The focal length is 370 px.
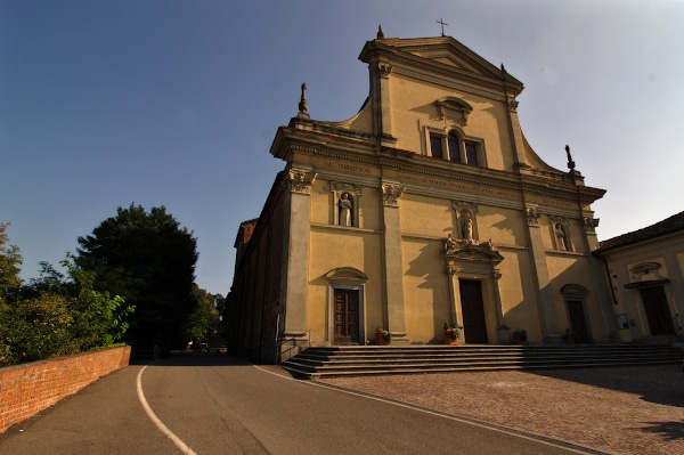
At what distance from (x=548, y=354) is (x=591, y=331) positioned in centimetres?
773

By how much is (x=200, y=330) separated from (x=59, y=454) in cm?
4773

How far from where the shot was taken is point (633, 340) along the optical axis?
1972cm

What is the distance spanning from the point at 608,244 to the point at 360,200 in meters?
16.3

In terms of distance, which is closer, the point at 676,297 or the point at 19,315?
the point at 19,315

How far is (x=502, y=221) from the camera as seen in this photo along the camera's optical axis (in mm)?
20719

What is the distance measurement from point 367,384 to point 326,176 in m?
10.4

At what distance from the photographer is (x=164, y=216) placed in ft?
93.9

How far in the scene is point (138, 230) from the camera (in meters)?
26.2

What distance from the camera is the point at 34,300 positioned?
406 inches

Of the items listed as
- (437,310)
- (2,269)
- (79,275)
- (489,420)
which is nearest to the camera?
(489,420)

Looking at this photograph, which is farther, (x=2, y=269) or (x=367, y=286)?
(x=2, y=269)

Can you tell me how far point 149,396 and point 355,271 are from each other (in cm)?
972

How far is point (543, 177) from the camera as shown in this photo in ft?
75.2

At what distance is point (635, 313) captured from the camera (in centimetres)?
1994

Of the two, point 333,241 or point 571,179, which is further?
point 571,179

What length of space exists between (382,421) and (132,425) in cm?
382

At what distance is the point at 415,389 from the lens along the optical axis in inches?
348

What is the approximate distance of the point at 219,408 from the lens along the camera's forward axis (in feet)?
21.8

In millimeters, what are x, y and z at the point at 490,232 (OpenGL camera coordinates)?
(8144, -250, -20156)

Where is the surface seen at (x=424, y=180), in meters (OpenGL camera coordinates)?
(4.41, 2.49, -19.64)

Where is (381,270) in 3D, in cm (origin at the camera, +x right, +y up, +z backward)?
(182, -201, -1708)

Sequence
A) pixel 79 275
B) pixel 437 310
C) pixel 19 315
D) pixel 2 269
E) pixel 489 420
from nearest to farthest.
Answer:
pixel 489 420
pixel 19 315
pixel 79 275
pixel 437 310
pixel 2 269
